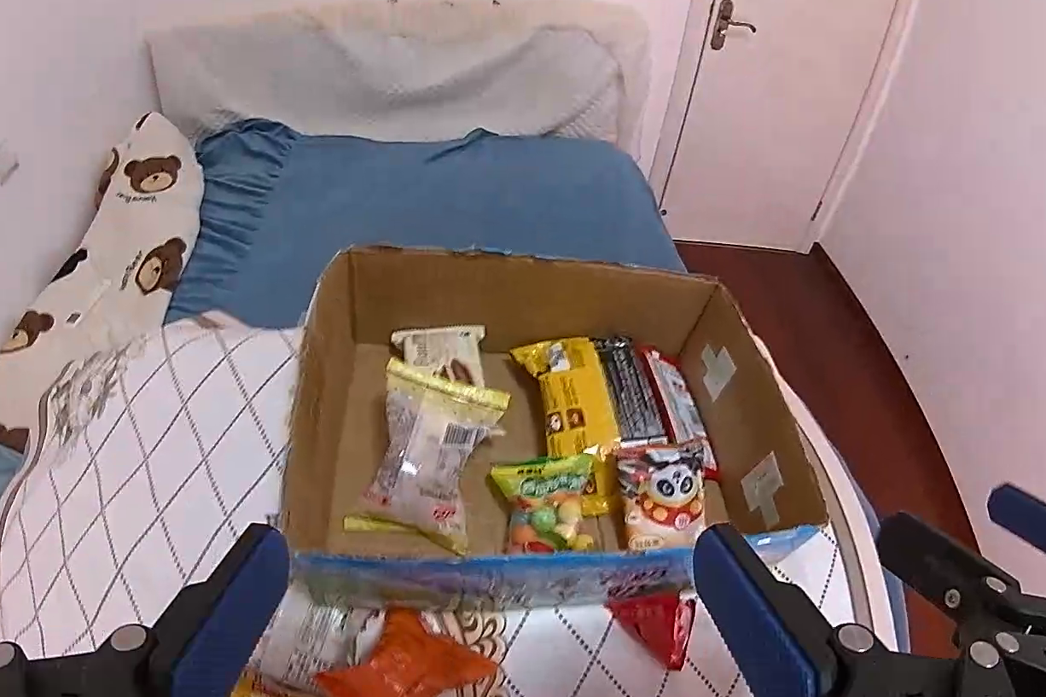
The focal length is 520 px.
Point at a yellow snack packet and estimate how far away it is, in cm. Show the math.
Pixel: (577, 403)
Edges: (545, 436), (615, 411)
Size in pixels = √((615 − 545)² + (436 − 411)²) = 74 px
Actual size ≈ 5.6 cm
Distance from the camera = focal length × actual size ÷ size in pixels = 520 × 5.6 ÷ 74 = 39.4 cm
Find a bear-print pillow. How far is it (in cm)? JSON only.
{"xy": [112, 293], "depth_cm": 89.2}
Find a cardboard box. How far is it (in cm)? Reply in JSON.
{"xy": [373, 293], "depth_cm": 39.8}
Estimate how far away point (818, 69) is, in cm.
128.7
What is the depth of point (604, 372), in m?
0.399
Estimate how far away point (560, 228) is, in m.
1.159
